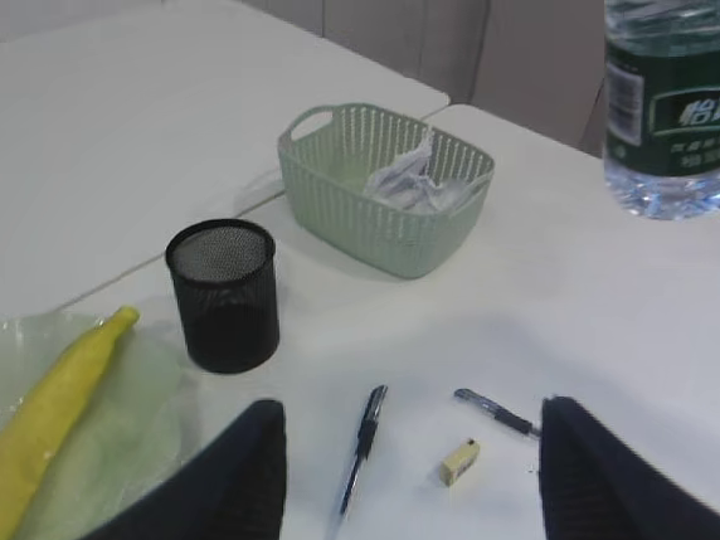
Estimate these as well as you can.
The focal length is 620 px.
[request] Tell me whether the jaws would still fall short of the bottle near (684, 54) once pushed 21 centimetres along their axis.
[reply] Nope.
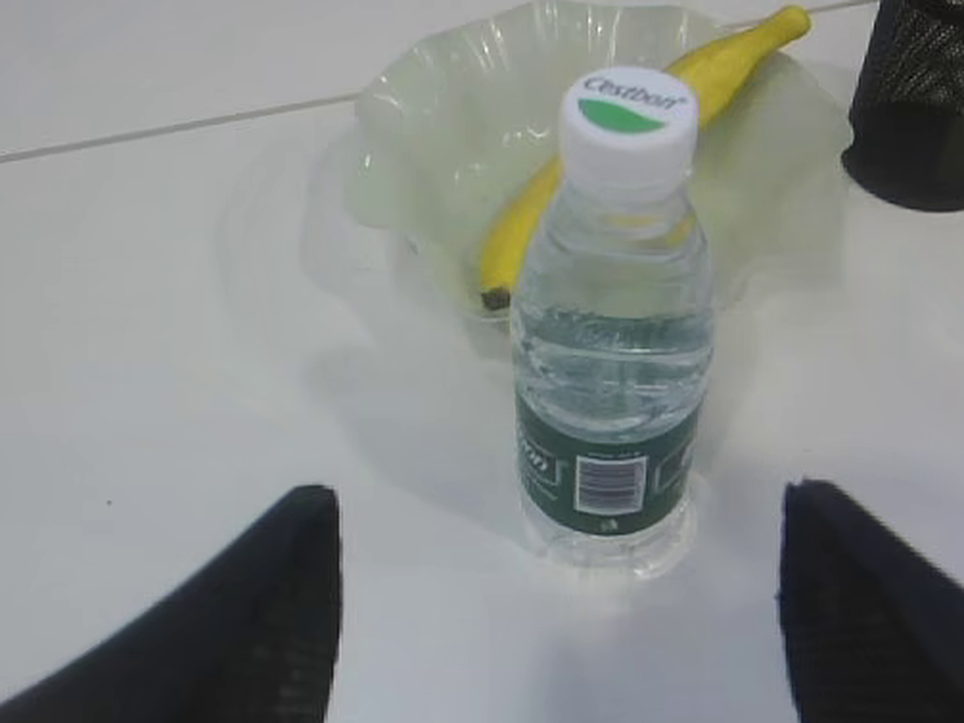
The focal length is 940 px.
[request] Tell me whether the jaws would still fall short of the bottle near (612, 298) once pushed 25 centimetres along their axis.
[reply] Nope.
